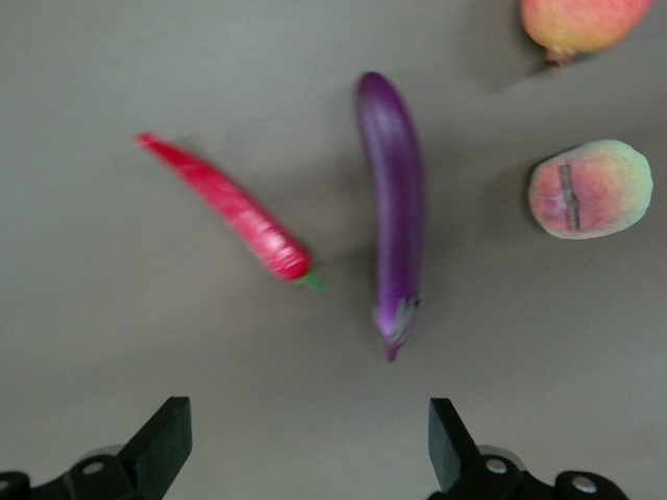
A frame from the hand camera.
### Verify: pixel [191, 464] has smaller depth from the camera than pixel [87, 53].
Nope

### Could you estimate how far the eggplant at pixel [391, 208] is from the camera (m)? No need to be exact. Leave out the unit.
0.31

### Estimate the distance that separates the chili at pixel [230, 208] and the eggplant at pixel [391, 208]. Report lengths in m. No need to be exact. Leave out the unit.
0.13

